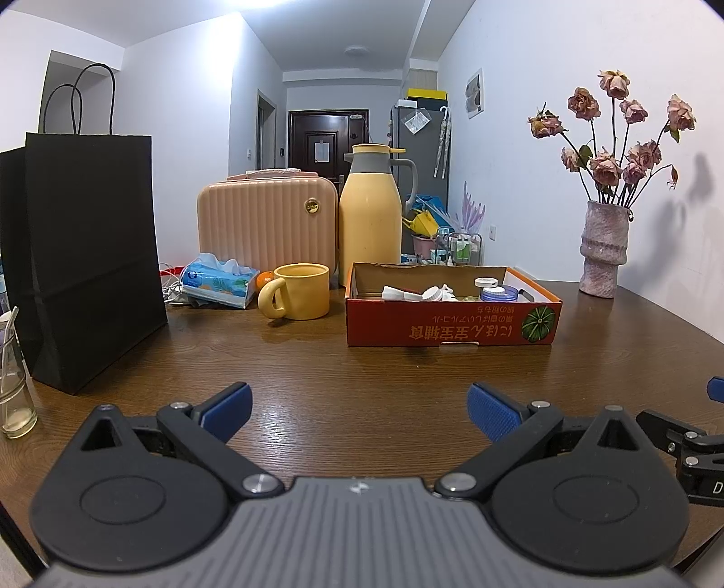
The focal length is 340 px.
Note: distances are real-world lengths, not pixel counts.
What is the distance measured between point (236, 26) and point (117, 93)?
140.5 centimetres

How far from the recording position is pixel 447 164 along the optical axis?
3.036m

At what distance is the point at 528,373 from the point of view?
40.1 centimetres

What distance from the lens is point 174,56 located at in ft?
7.206

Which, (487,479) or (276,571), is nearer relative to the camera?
(276,571)

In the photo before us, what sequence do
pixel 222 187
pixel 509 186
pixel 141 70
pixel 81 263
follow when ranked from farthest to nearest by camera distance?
pixel 141 70 → pixel 509 186 → pixel 222 187 → pixel 81 263

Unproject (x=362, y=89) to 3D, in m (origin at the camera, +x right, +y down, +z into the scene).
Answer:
(0.025, -3.104, 4.251)

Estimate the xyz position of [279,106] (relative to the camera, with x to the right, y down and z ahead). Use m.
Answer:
(-1.125, -2.697, 4.025)

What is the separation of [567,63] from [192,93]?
2906mm

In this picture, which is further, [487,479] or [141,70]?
[141,70]

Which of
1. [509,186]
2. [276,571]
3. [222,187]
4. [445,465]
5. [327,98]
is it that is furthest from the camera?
[327,98]

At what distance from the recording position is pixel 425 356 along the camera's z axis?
450mm

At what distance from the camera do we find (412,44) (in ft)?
9.257

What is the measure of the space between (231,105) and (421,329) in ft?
9.662

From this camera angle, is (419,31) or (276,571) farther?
(419,31)

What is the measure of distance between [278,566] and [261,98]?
416.6 cm

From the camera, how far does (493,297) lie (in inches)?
20.48

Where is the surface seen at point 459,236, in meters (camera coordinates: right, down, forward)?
(0.661, -0.442, 2.177)

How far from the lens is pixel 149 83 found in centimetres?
226.8

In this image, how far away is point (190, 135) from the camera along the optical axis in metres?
2.483

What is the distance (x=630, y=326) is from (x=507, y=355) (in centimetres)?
35.9

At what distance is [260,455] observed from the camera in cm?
26.9

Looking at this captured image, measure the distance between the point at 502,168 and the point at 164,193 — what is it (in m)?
2.812
